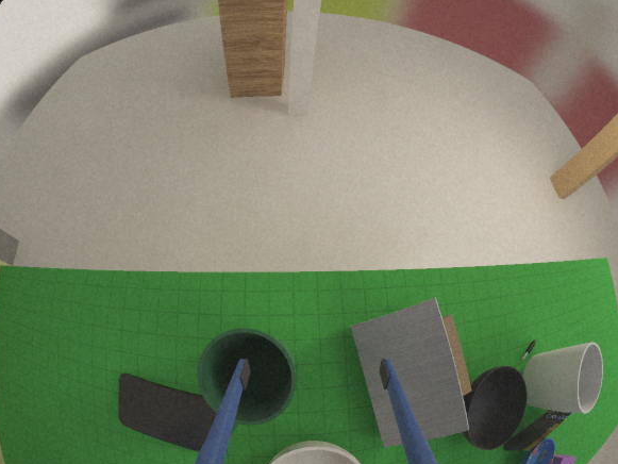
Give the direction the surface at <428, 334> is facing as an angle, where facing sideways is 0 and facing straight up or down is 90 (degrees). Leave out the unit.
55
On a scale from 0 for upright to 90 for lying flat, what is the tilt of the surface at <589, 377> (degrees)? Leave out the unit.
1
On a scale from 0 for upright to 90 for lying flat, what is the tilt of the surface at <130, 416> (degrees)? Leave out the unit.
90
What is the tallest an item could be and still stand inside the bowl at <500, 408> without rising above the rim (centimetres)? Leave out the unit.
4
